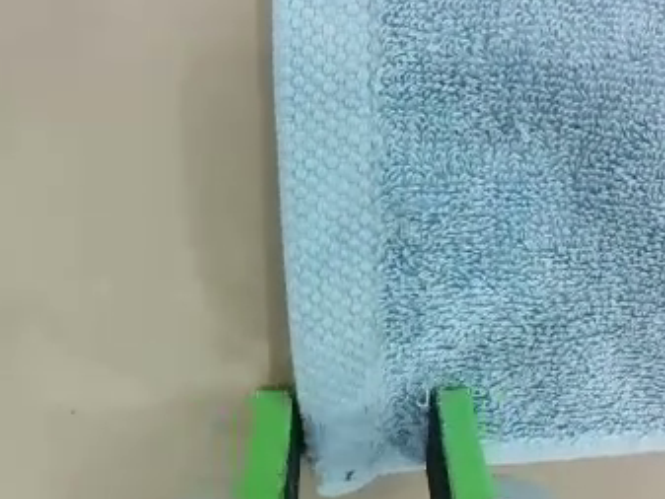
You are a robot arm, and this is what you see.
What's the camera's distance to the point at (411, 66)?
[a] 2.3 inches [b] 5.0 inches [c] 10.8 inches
[b]
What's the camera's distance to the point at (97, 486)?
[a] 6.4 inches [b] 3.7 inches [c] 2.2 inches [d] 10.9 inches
[a]
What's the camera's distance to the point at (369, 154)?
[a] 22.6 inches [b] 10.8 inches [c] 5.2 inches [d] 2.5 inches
[c]
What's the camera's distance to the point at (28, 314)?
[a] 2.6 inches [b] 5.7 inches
[b]
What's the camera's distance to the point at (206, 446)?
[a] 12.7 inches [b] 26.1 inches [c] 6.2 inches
[c]
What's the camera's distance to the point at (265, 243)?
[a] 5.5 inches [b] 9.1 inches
[a]
